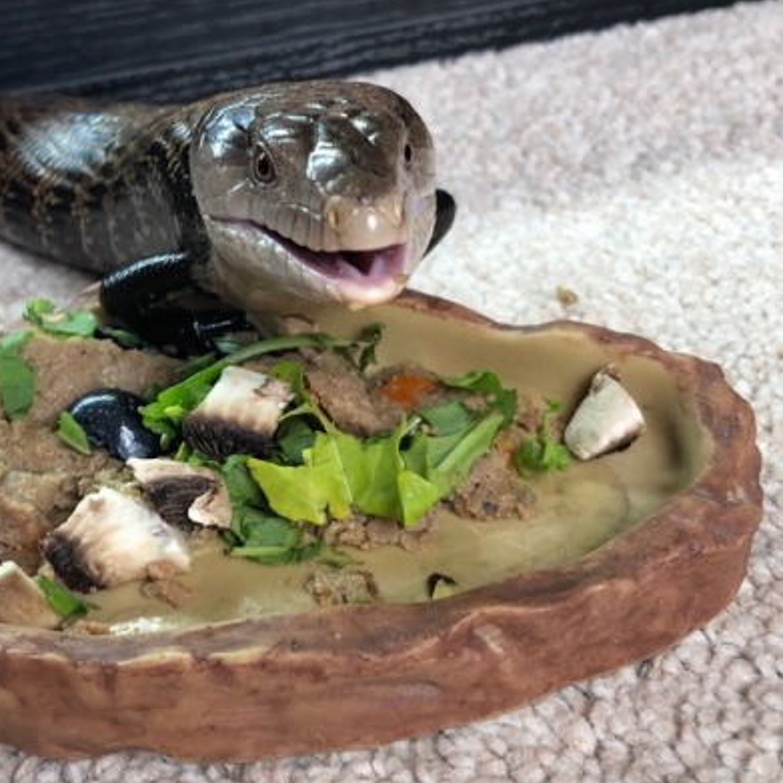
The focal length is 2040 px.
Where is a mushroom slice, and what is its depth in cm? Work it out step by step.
Position in the image: (113, 541)
Opposite edges: (43, 549), (181, 535)
Size in pixels = √((181 - 43)² + (549 - 535)²) = 139 px
Physical size ≈ 2.3 cm
Distance = focal length × physical size / size in pixels = 2040 × 2.3 / 139 = 33.8 cm
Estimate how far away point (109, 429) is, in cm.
35.8
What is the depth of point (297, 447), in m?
0.35
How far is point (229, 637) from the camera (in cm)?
30.5
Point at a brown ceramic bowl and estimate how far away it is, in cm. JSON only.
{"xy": [337, 645], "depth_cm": 30.3}
